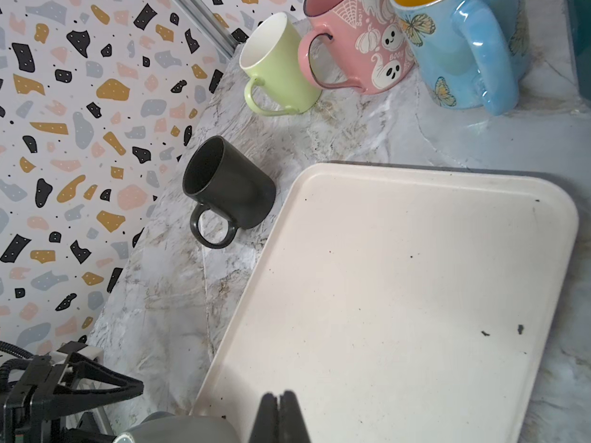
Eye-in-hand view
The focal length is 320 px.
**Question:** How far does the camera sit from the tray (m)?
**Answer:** The tray sits about 0.269 m away.

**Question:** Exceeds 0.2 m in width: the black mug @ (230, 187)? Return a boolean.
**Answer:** false

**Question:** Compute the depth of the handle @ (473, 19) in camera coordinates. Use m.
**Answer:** Close to 0.211 m.

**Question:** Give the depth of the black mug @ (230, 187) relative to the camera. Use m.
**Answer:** Looks like 0.384 m.

